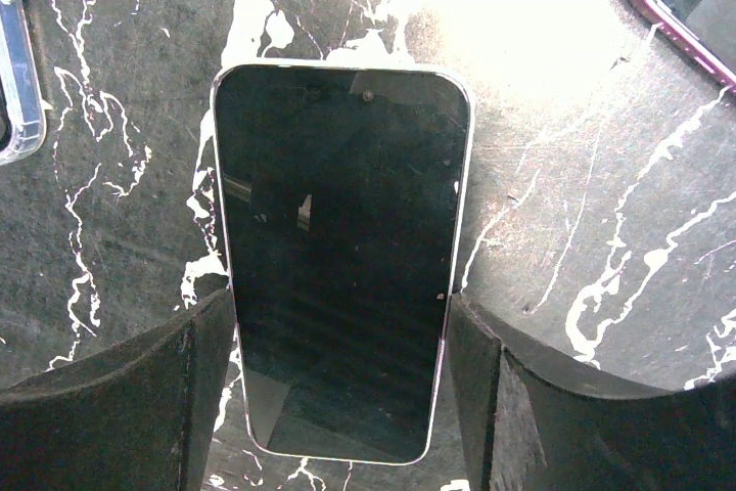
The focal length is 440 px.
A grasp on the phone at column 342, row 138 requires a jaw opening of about 7 cm.
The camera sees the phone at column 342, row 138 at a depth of 12 cm.
